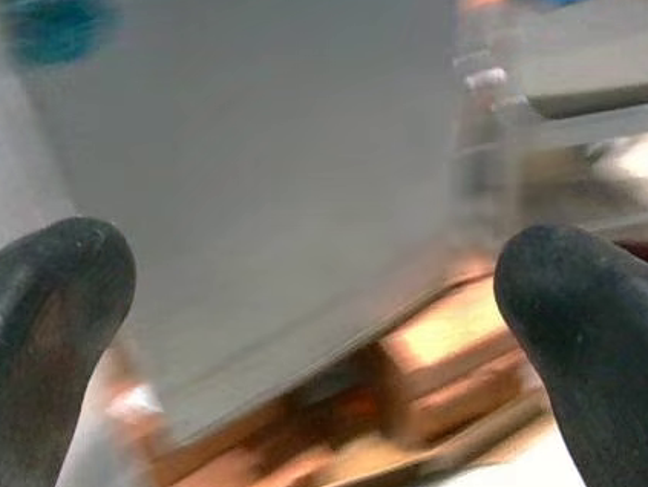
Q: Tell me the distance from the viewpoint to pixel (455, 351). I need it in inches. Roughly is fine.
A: Pixel (455, 351) sits 33 in from the camera.
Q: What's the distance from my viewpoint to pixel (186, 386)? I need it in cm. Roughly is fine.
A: The estimated depth of pixel (186, 386) from the camera is 67 cm.
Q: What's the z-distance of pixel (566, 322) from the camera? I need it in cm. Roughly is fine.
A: Pixel (566, 322) lies at roughly 9 cm from the camera.
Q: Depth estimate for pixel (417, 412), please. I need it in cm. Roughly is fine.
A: Seen from the camera, pixel (417, 412) lies at a depth of 87 cm.
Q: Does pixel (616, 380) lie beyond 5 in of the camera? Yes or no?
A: no
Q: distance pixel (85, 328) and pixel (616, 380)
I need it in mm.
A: The real-world distance between pixel (85, 328) and pixel (616, 380) is approximately 67 mm.
